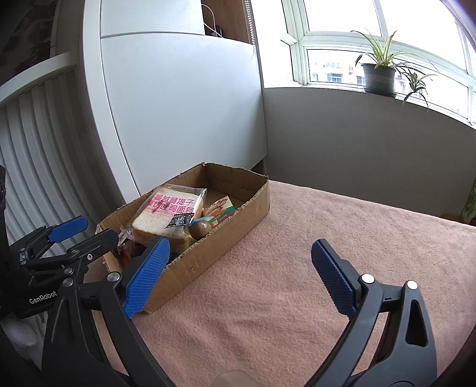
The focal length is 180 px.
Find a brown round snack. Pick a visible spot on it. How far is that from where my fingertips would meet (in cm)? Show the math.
Where the fingertips would meet: at (240, 238), depth: about 12.9 cm
Brown round snack: at (199, 229), depth: about 19.6 cm
Forward = object depth - fingertip depth = 19.6 - 12.9 = 6.7 cm
Right of the fingertips: about -4.5 cm
Down from the fingertips: about 0.9 cm
Distance = sqrt(forward^2 + right^2 + down^2) = sqrt(6.7^2 + (-4.5)^2 + 0.9^2) = 8.1 cm
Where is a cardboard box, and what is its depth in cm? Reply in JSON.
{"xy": [247, 188], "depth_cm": 33.0}
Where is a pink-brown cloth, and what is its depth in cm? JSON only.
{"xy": [260, 313], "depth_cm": 16.4}
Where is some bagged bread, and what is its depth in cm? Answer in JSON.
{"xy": [172, 206], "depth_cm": 24.8}
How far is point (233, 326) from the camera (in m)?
0.153
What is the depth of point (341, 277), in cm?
6.8
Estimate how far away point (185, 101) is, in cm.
41.0
